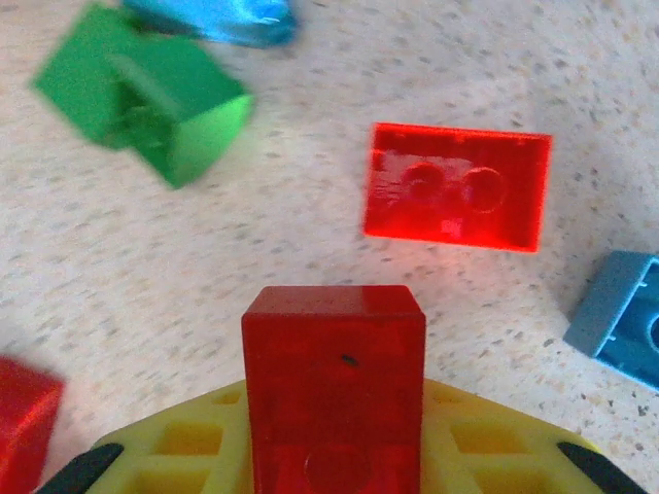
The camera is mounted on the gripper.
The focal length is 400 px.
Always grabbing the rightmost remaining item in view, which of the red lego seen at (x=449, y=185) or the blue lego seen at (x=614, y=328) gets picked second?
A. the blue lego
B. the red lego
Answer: B
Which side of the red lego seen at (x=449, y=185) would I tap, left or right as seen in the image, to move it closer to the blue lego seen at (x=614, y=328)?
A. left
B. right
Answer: A
